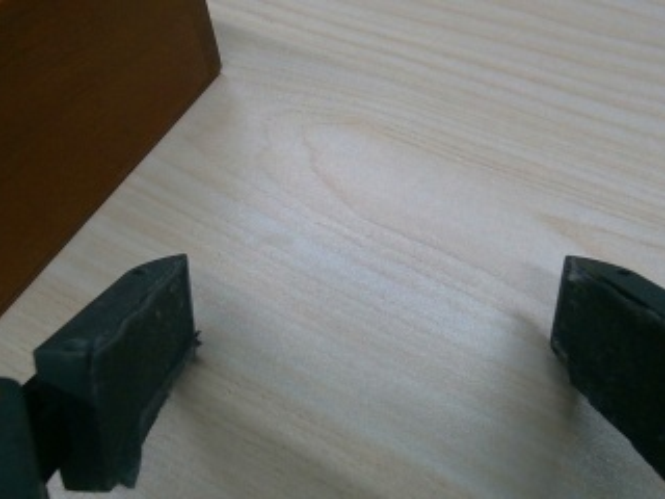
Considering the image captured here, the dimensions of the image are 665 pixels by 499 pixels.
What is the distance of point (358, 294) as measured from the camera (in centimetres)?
10.8

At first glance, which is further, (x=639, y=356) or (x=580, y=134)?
(x=580, y=134)

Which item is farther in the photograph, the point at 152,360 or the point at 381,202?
the point at 381,202

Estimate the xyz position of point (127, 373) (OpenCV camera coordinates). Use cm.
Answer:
(-2.9, 1.8, 6.4)

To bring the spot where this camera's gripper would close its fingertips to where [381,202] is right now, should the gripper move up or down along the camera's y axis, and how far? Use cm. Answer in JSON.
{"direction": "up", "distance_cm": 1.9}

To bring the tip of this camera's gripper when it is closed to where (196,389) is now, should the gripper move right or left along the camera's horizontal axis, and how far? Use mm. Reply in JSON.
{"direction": "left", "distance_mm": 39}

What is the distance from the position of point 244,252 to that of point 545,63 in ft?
0.377

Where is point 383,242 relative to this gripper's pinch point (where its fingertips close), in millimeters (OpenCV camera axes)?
(4, -8, 2)

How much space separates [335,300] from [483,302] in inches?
1.36

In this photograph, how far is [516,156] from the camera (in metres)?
0.127

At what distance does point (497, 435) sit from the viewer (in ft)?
0.300

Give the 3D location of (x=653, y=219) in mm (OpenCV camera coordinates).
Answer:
(83, -8, 115)

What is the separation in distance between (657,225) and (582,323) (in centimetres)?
5.6

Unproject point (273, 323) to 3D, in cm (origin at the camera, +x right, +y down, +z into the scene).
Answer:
(-1.4, 1.7, 10.5)

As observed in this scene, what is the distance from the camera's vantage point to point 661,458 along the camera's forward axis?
0.064m

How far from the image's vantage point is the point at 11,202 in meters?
0.096

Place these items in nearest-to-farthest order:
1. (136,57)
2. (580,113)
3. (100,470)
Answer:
(100,470), (136,57), (580,113)

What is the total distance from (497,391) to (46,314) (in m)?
0.104

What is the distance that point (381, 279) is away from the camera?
0.109 meters

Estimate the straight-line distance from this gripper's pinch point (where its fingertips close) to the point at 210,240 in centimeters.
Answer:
4.1

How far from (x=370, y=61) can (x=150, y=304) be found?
11.2 cm

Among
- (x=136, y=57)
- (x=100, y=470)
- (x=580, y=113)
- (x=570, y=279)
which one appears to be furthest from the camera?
(x=580, y=113)

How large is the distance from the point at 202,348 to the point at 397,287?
0.155 ft

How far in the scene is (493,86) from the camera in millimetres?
141

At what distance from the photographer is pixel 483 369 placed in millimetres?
98

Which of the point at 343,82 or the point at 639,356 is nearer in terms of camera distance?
the point at 639,356

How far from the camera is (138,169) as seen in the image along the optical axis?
0.416 ft
